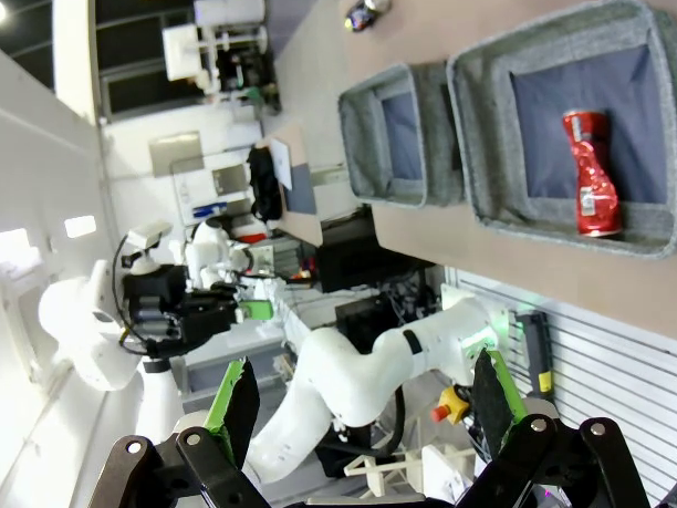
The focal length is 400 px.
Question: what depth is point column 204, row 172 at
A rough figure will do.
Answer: Its depth is about 19 ft.

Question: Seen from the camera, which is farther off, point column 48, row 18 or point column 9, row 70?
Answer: Point column 48, row 18 sits farther back.

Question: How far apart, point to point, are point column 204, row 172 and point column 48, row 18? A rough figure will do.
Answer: Roughly 12 ft in a straight line.

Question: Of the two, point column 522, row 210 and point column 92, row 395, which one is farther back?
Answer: Point column 92, row 395 is further away.

